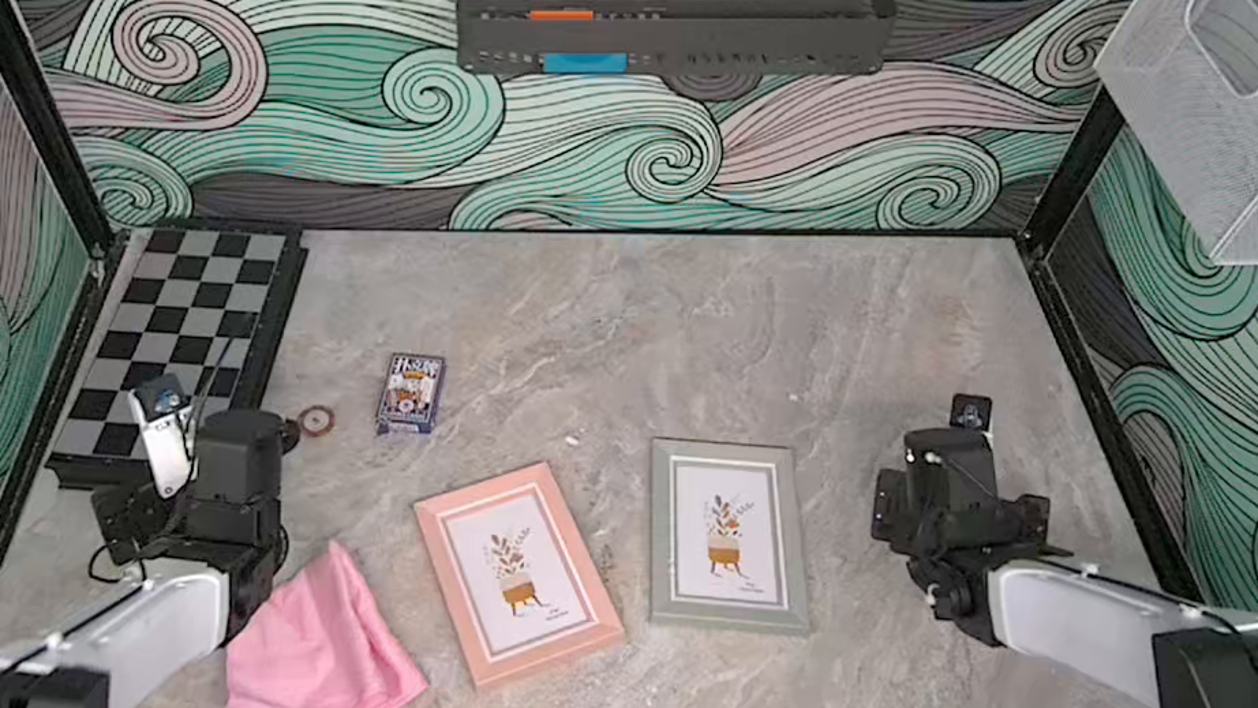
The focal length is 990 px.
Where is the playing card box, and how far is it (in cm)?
(408, 405), 105.1 cm
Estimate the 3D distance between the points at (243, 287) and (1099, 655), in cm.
89.9
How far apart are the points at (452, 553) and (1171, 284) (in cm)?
79.7
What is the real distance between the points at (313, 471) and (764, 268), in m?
0.59
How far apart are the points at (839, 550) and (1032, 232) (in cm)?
56.2
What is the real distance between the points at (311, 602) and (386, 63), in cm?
58.0
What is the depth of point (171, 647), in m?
0.58
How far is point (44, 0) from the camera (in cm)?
102.7
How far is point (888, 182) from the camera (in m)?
1.23
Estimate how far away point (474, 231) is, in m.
1.27
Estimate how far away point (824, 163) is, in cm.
120.7
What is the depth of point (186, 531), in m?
0.71
